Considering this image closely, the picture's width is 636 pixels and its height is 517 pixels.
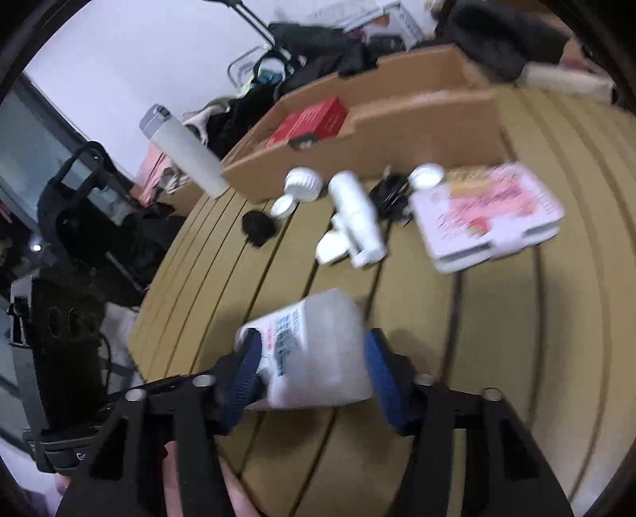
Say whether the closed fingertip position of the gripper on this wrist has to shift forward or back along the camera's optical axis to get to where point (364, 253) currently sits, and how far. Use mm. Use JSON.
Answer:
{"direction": "forward", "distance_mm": 36}

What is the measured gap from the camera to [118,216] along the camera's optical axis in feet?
2.664

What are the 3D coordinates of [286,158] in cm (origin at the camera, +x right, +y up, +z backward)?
(-2.7, 11.2, -22.9)

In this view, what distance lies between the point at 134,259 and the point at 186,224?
43.4cm

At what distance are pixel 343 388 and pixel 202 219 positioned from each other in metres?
0.421

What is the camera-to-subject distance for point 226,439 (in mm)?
163

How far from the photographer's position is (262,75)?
23.47 inches

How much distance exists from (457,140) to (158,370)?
42.5 centimetres

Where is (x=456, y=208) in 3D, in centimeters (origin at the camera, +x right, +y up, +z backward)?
(9.6, 4.1, -14.0)

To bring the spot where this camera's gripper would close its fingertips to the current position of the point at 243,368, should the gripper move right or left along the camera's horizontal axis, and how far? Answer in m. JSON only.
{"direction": "left", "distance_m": 0.029}

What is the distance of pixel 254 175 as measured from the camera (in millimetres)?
267

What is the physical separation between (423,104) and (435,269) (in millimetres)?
120

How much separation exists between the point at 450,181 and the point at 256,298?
0.651ft

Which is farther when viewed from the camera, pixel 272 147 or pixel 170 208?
pixel 170 208

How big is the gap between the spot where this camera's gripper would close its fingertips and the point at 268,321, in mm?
34

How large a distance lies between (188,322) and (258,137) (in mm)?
284

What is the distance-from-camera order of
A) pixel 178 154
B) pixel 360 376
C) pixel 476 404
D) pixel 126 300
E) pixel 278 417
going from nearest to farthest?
pixel 476 404 → pixel 360 376 → pixel 278 417 → pixel 178 154 → pixel 126 300

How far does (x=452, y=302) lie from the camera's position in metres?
0.132

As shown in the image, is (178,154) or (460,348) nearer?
(460,348)

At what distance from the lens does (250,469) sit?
0.453ft

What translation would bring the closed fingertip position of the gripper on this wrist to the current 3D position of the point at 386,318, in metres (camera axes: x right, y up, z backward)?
(0.046, 0.005, -0.022)

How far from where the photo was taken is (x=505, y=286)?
4.60 inches

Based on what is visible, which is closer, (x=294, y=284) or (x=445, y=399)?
(x=445, y=399)

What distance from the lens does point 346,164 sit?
21.2 cm

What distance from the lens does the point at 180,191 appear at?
70.7cm

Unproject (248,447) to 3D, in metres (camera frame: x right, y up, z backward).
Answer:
(-0.051, -0.140, -0.150)

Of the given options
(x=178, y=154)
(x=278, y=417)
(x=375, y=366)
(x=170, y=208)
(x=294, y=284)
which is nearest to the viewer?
(x=375, y=366)
